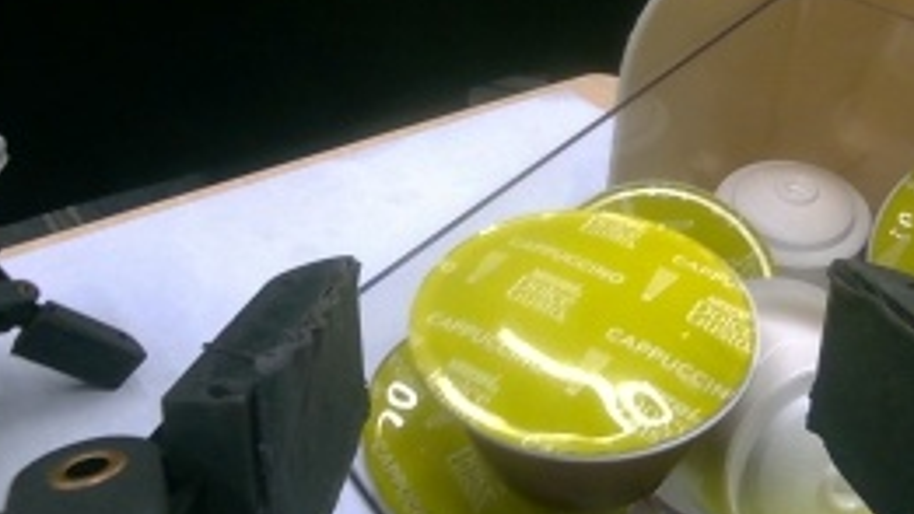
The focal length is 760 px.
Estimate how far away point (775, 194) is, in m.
0.183
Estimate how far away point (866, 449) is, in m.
0.085
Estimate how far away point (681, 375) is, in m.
0.109
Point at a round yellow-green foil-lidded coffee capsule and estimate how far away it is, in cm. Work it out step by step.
Location: (674, 204)
Edge pixels: (613, 185), (768, 252)
Span in the image = sqrt((768 - 613)**2 + (252 - 185)**2) = 169 px
Real span ~ 3.6 cm
Distance = focal length * real span / span in the image = 760 * 3.6 / 169 = 16.2 cm
